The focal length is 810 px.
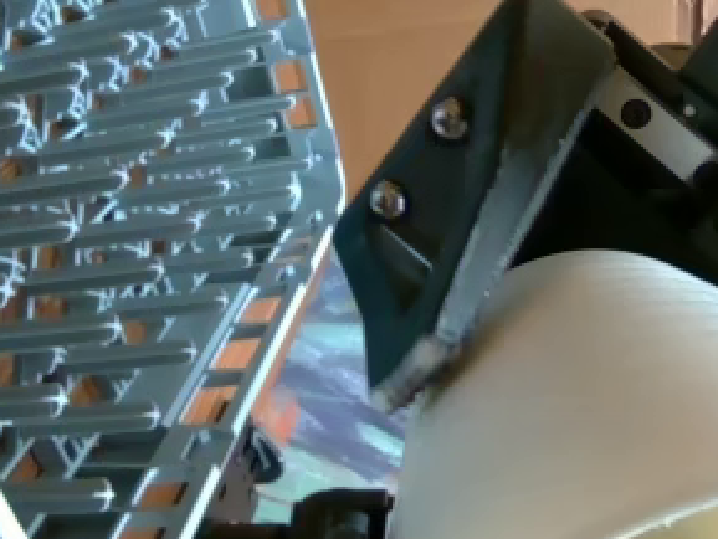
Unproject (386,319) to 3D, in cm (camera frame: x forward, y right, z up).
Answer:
(13.1, 0.5, -0.8)

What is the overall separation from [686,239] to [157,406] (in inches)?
14.64

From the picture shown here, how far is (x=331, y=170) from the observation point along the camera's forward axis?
28.37 inches

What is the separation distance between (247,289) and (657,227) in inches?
17.82

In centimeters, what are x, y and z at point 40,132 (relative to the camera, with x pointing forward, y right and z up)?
(46.5, -18.0, 7.7)

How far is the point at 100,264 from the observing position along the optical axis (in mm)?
485

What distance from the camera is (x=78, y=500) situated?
14.67 inches

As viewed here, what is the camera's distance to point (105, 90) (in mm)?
524

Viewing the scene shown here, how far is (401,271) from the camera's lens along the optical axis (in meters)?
0.137

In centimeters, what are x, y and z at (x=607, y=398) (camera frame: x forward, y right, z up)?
(8.1, 2.5, -1.3)

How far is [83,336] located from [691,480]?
37.0cm

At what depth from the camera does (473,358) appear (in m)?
0.115

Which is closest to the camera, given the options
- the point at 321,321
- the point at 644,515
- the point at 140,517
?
the point at 644,515

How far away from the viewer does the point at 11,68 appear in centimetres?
42.7

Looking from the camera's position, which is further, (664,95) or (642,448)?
(664,95)

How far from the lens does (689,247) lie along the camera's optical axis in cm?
16.3

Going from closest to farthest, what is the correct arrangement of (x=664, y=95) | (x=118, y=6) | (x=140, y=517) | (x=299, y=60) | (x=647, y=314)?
(x=647, y=314) < (x=664, y=95) < (x=140, y=517) < (x=118, y=6) < (x=299, y=60)

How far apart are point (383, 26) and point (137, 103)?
0.419m

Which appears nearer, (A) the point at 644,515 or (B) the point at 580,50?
(A) the point at 644,515

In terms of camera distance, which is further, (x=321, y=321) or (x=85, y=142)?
(x=321, y=321)

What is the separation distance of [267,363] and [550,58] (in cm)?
40.8

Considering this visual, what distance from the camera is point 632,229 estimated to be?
169 millimetres

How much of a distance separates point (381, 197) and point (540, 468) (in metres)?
0.081
